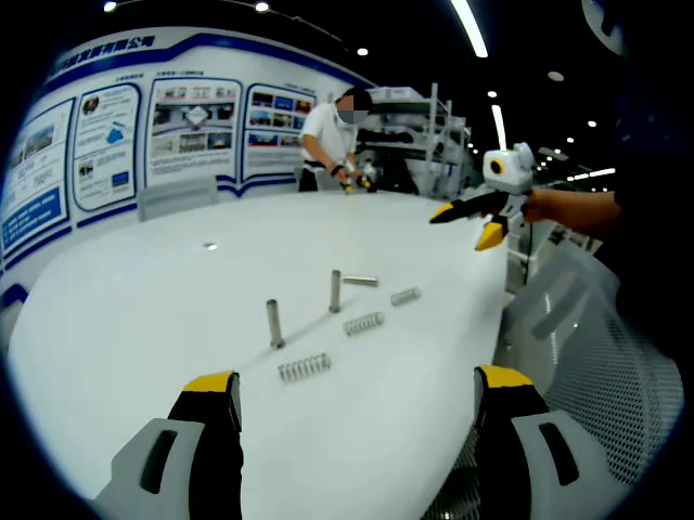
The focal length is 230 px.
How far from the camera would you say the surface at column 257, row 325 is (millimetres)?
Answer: approximately 265 mm
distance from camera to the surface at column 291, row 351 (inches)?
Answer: approximately 9.2 in
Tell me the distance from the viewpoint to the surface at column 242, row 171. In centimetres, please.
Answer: approximately 208.9 cm
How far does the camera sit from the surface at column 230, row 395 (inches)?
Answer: approximately 3.0 in
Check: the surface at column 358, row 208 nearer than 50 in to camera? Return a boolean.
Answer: true
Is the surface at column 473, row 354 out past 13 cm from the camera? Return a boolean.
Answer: true
